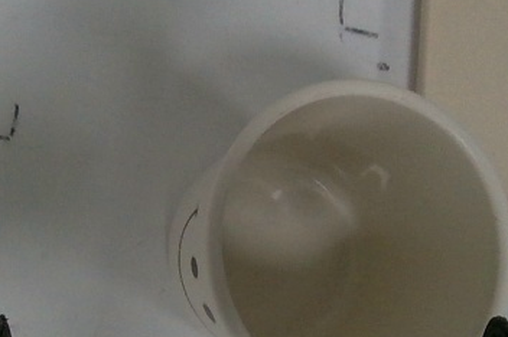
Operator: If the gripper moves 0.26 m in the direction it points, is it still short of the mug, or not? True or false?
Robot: false
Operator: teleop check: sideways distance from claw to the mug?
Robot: 0.065 m right, approximately.
